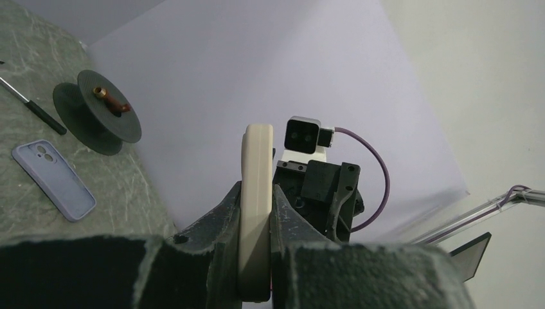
What's the camera's distance to the lavender case @ (36, 156), in cm? Just the number.
Answer:
47
How big is the lavender case @ (36, 156) along its longest side, in cm? Just the number.
Answer:
15
